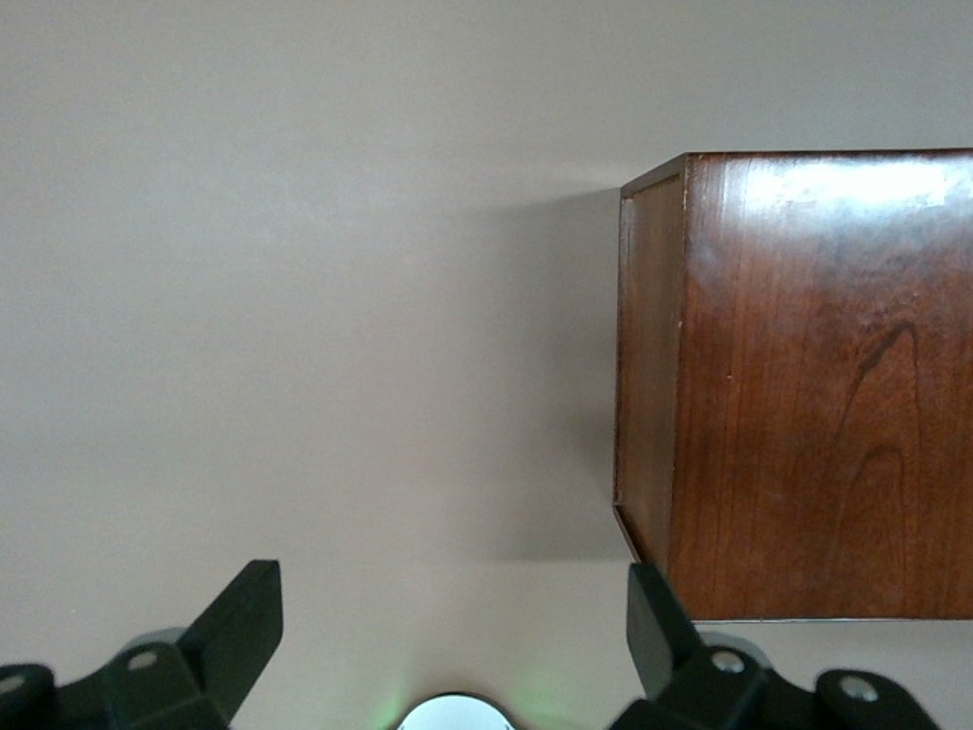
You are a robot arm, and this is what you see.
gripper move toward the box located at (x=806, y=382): right: 231 millimetres; up: 33 millimetres; forward: 251 millimetres
